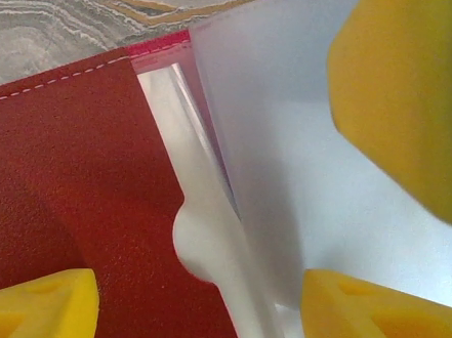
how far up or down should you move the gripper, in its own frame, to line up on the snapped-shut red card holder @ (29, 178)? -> up 2.3 centimeters
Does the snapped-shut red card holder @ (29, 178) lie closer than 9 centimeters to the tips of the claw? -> yes
